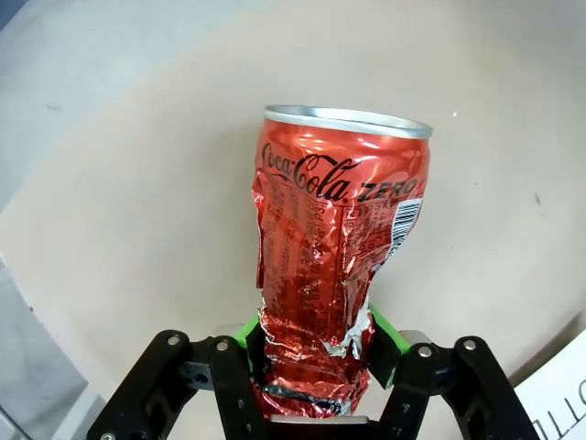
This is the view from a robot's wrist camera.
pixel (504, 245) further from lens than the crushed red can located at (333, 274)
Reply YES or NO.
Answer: YES
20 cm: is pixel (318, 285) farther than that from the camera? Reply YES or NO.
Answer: NO
